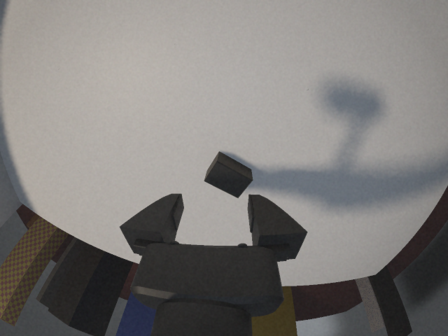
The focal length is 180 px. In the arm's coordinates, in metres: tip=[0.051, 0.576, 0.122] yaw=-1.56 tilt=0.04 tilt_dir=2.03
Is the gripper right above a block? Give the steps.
Block: pixel (228, 175)
Where the gripper would land: (219, 177)
Offset right in the picture: about 0.008 m
Offset up in the picture: about 0.003 m
Picture right, in the arm's axes = (cos(yaw), sin(yaw)) = (cos(-1.56), sin(-1.56)) = (0.011, -1.000)
Picture up, in the arm's axes = (-sin(yaw), cos(yaw)) = (1.000, 0.011)
Move = offset right * picture right + offset up * picture up = 0.008 * (0.011, -1.000) + 0.003 * (1.000, 0.011) = (0.003, -0.008) m
New position = tip + move = (0.051, 0.576) + (0.003, -0.008) = (0.054, 0.568) m
Distance to move = sqrt(0.003^2 + (-0.008)^2) = 0.009 m
Lined up (within 0.02 m)? 0.009 < 0.02, so yes
